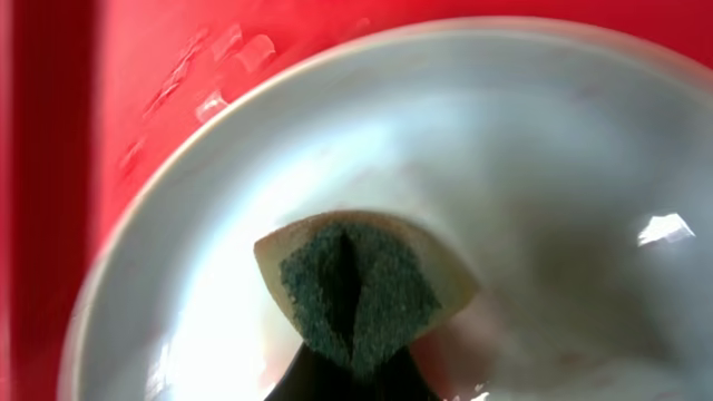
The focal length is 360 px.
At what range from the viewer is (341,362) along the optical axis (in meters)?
0.068

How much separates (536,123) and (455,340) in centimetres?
5.9

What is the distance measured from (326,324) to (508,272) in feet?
0.166

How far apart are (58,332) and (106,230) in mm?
29

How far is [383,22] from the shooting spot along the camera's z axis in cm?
9.0

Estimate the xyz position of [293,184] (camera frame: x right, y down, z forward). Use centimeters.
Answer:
(-1.6, -0.4, 9.2)

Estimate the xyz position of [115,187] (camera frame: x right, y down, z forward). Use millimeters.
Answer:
(-64, -4, 95)

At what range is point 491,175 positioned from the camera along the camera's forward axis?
90 millimetres

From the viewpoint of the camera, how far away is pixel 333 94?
3.44 inches

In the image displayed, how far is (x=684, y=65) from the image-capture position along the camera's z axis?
91 millimetres

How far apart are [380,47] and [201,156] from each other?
5.2 cm

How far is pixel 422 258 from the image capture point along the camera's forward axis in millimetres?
88

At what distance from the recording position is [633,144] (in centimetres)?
8.6

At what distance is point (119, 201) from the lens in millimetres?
96

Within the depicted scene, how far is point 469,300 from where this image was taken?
9.5cm

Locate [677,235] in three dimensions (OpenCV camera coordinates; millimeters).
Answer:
(82, 9, 91)

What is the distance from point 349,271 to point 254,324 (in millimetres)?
31

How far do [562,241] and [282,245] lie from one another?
0.071 m
